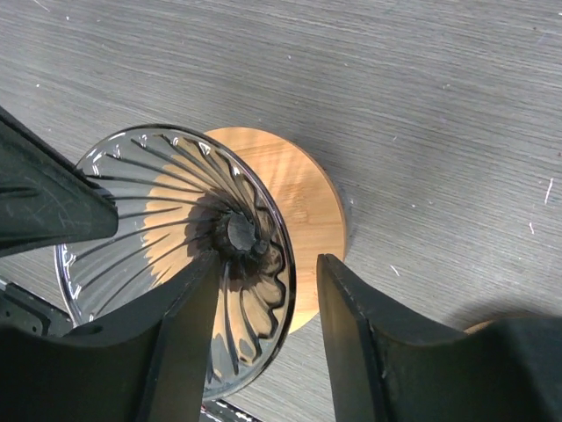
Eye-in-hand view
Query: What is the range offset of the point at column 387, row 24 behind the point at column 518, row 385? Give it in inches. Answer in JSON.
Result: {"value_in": 9}
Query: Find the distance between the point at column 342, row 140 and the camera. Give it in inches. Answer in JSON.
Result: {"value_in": 11}
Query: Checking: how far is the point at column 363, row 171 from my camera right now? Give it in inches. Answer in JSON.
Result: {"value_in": 11}
